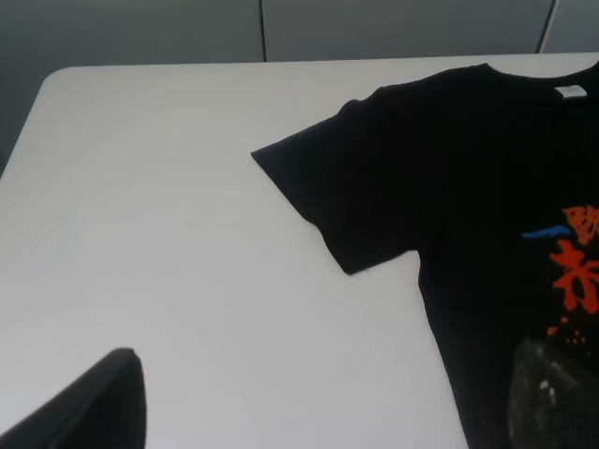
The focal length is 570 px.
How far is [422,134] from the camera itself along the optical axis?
1.960ft

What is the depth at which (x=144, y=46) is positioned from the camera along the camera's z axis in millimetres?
829

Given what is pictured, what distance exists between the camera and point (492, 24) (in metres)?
0.834

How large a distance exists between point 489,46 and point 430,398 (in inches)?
24.34

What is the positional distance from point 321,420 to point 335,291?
0.109 meters

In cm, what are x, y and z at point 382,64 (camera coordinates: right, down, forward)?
(10.1, -18.9, 68.8)

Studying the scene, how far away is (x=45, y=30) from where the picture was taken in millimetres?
803

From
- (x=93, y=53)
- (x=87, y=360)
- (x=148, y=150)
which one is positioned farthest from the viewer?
(x=93, y=53)

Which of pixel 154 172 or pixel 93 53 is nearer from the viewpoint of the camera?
pixel 154 172

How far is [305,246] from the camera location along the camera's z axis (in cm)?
50.7

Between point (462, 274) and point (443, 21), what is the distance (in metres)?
0.485

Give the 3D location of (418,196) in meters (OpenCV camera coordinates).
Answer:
(0.114, -0.023, 0.540)

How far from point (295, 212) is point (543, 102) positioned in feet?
1.020

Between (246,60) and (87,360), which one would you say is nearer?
(87,360)

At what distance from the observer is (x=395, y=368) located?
43.2 cm

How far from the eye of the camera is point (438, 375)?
0.427 metres

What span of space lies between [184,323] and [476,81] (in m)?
0.426

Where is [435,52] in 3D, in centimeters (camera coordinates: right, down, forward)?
(20.5, -25.3, 86.0)

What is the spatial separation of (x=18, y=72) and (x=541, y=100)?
28.30 inches

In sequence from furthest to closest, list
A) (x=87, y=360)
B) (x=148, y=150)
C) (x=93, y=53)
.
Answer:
(x=93, y=53)
(x=148, y=150)
(x=87, y=360)

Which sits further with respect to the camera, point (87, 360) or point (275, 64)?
point (275, 64)

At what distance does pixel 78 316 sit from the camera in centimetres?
46.4

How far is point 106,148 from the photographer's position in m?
0.594
